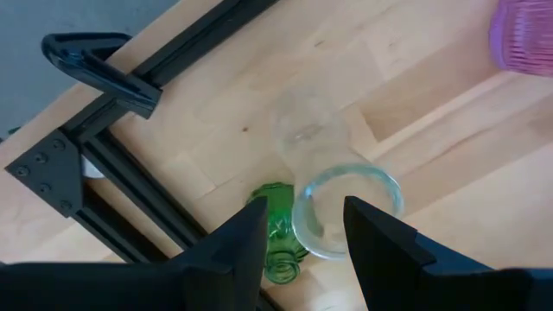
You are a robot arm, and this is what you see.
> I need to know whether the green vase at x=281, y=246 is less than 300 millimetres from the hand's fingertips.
yes
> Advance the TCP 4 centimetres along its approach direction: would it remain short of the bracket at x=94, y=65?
yes
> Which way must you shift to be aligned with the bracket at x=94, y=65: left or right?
left
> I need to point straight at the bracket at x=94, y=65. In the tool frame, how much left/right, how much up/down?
left: 134 millimetres, up: 51 millimetres
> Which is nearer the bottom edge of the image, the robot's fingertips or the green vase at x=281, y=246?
the green vase at x=281, y=246
